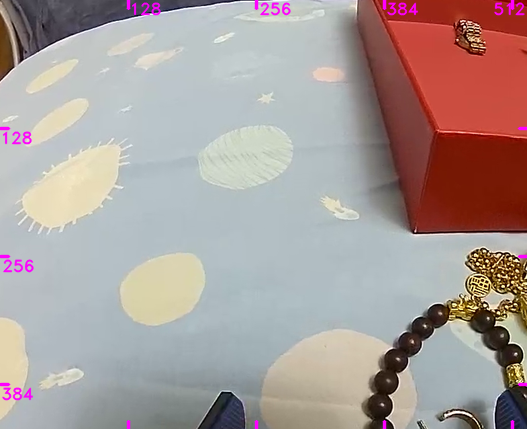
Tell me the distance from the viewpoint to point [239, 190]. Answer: approximately 18.7 centimetres
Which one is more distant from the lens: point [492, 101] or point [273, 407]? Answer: point [492, 101]
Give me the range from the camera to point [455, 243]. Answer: approximately 15.1 centimetres
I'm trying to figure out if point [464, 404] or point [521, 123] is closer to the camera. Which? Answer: point [464, 404]
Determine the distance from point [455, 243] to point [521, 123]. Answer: approximately 10.9 centimetres
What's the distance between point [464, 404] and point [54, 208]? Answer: approximately 20.7 centimetres
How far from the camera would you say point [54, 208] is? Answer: approximately 20.1 centimetres
